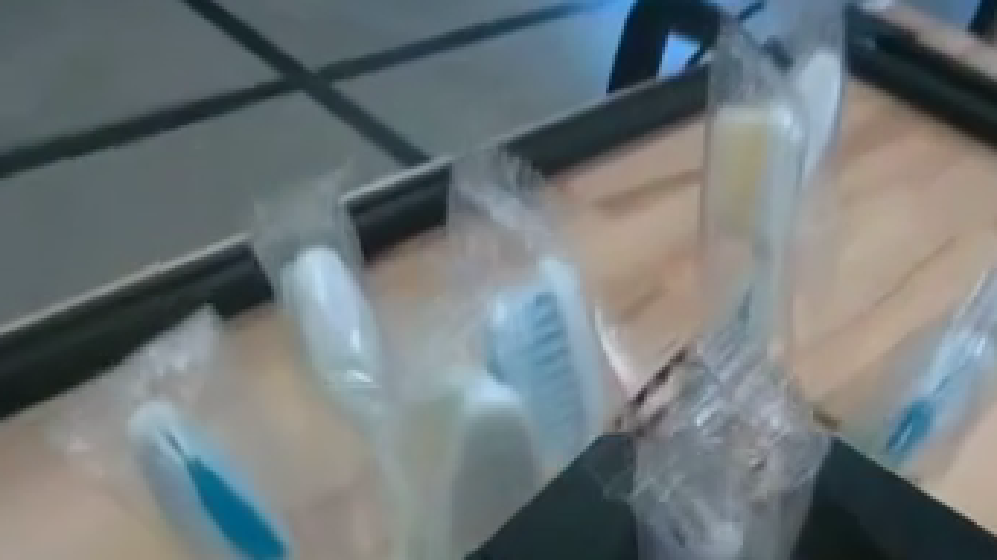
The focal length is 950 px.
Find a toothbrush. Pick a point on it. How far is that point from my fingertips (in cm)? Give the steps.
Where the fingertips would meet: pixel (720, 454), depth ≈ 11.0 cm
Toothbrush: pixel (540, 333), depth ≈ 13.5 cm
Ahead = object depth - fingertip depth = 13.5 - 11.0 = 2.5 cm
Right of the fingertips ≈ -2.3 cm
Down from the fingertips ≈ -1.3 cm
Total distance = √(ahead² + right² + down²) = √(2.5² + (-2.3)² + (-1.3)²) = 3.6 cm
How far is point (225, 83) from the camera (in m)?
2.166
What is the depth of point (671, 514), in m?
0.088
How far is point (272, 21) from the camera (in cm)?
244.9
